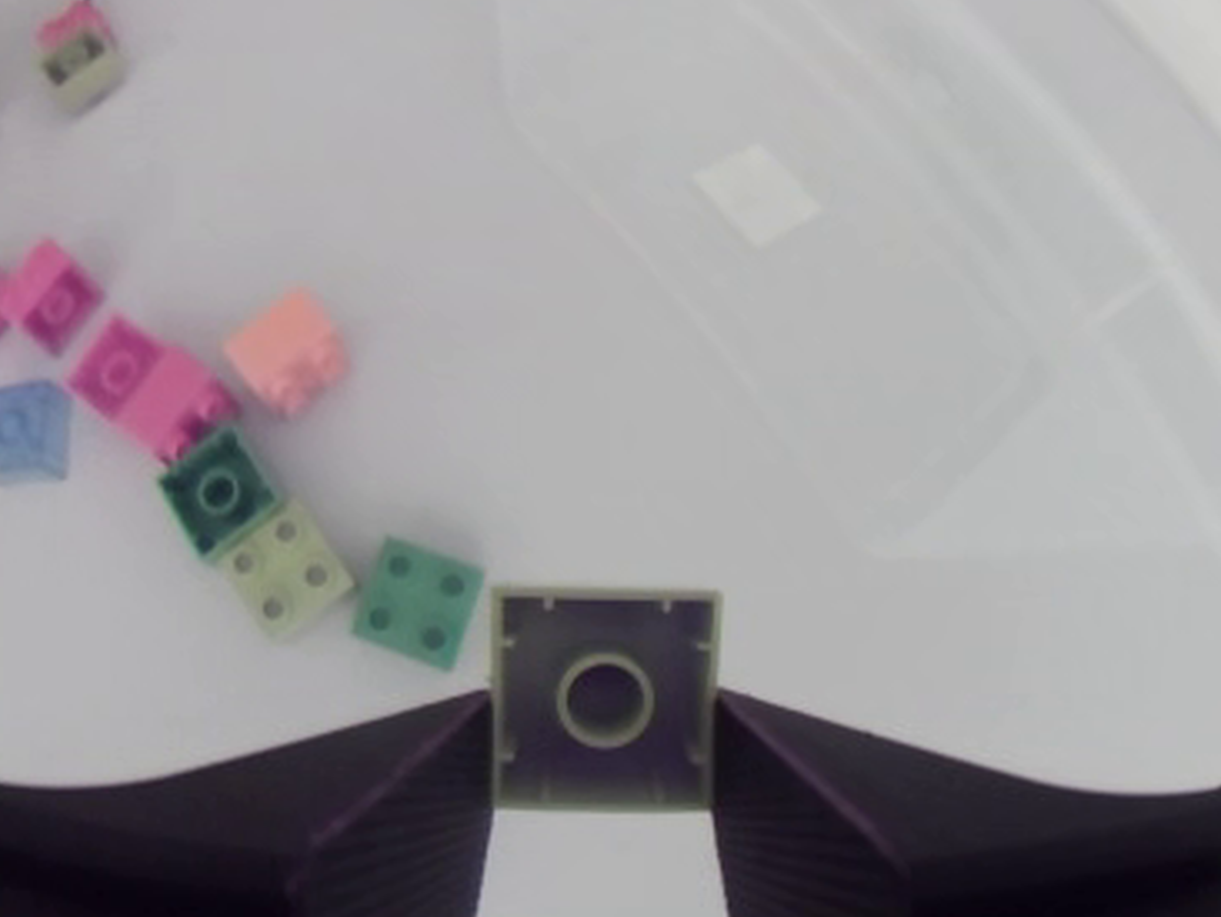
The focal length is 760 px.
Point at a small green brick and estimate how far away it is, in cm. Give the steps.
Pixel: (418, 591)
Edge pixels: (363, 585), (468, 620)
Size in pixels = √((468 - 363)² + (620 - 585)²) = 111 px
True size ≈ 3.2 cm
Depth = focal length × true size / size in pixels = 760 × 3.2 / 111 = 21.9 cm
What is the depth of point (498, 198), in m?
0.262
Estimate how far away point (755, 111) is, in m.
0.291
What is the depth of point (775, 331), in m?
0.268
